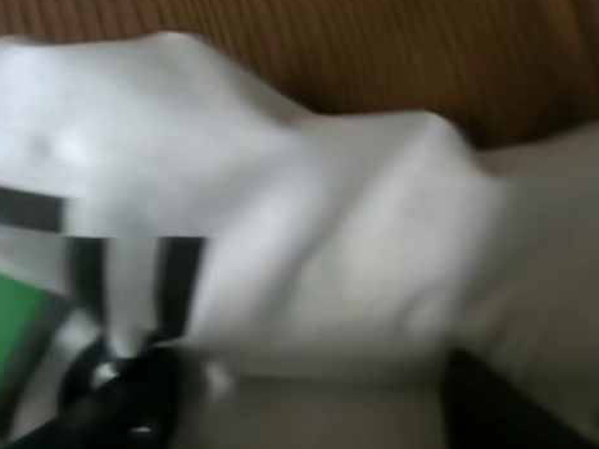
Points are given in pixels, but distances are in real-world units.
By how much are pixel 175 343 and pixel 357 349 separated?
4.4 cm

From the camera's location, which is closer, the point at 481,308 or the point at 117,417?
the point at 117,417

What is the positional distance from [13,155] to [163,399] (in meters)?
0.079

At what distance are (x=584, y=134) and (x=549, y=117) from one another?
0.010 m

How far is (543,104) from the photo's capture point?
0.121m

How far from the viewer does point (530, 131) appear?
0.120 metres

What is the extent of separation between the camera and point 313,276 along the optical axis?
103 mm

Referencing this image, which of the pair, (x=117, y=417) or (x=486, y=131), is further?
(x=486, y=131)

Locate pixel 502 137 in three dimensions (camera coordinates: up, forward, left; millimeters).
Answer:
(25, 120, -59)

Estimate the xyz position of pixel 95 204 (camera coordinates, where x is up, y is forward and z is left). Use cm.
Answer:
(0.5, 11.2, 5.5)

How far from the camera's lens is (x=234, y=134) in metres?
0.109

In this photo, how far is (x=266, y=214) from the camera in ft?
0.339

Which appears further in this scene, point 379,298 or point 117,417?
point 379,298

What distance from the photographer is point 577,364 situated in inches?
3.97

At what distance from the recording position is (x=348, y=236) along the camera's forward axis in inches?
4.05

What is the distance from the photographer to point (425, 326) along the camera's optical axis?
0.333 ft

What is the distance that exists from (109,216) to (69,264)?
0.057 feet

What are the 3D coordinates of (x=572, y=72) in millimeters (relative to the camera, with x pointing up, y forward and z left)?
(45, 121, -81)

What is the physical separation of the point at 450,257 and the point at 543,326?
0.029 m

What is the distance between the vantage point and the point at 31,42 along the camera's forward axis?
0.131 m

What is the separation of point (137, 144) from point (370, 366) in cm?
8.2
